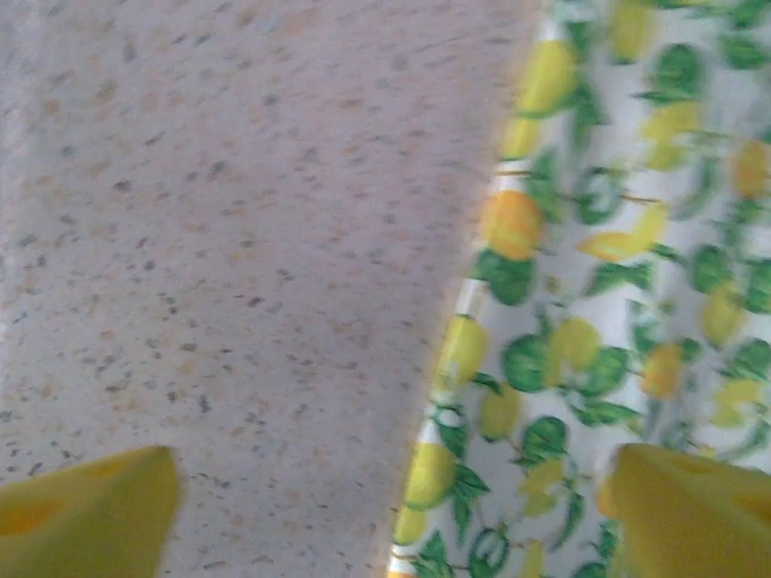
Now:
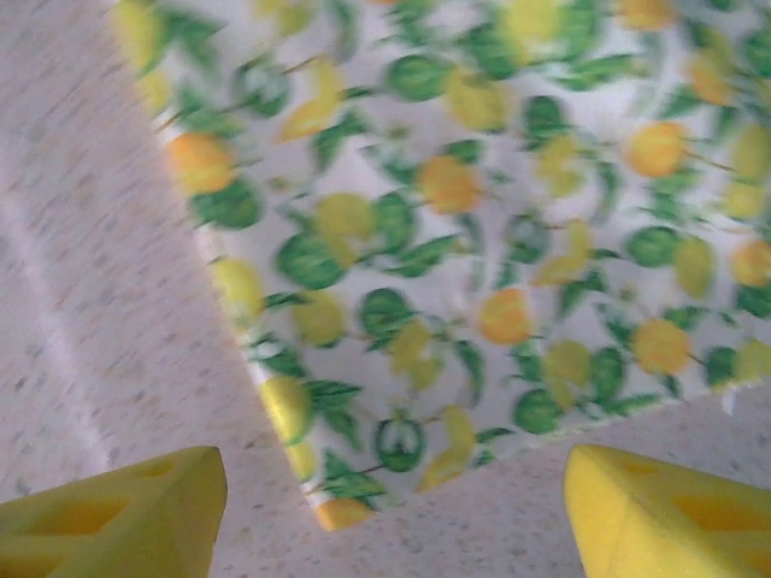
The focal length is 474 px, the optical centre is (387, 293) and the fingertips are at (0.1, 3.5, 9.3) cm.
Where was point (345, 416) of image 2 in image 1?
[466, 509]
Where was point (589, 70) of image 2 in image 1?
out of view
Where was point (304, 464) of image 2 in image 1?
[408, 530]
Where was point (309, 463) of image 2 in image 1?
[414, 532]
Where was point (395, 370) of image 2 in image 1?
[520, 490]
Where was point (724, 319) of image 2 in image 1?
out of view
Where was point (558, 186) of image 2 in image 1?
[719, 414]
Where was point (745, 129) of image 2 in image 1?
out of view
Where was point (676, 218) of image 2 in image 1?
out of view
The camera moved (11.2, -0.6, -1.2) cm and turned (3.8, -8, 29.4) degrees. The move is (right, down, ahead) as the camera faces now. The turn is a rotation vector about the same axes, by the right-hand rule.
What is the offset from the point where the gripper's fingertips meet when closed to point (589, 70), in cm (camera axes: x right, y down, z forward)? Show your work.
In image 1: out of view, so can't triangulate
Depth by eye ~ 18.0 cm
Right of the camera ~ 7.8 cm
Down from the camera ~ -8.6 cm
From the fingertips = (right, down, depth) - fingertips = (7.8, -8.6, 18.0) - (0.1, 3.5, 9.3) = (7.7, -12.1, 8.7) cm
Would closing now pinch that exact spot? no
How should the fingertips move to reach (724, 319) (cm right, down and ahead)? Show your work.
In image 1: out of view, so can't triangulate
Depth by eye ~ 19.2 cm
Right of the camera ~ 13.9 cm
Down from the camera ~ 1.1 cm
From the fingertips = (right, down, depth) - fingertips = (13.9, 1.1, 19.2) - (0.1, 3.5, 9.3) = (13.8, -2.4, 9.9) cm
Would closing now pinch that exact spot? no
